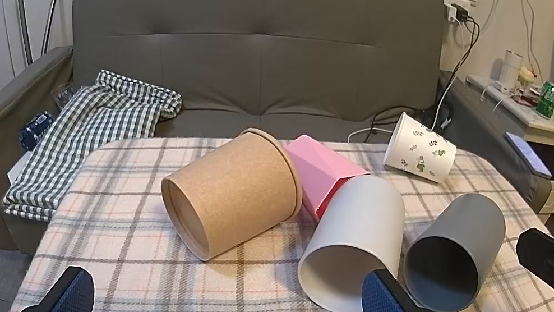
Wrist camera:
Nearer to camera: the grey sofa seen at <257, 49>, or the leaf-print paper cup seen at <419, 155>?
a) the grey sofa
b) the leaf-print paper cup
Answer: b
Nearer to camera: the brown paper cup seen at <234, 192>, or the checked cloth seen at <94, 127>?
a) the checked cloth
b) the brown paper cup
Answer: b
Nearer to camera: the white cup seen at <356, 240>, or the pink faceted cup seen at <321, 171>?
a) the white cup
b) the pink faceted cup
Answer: a
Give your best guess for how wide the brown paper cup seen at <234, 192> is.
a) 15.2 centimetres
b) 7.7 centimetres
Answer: b
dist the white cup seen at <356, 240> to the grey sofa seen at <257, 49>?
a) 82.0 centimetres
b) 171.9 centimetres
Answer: a
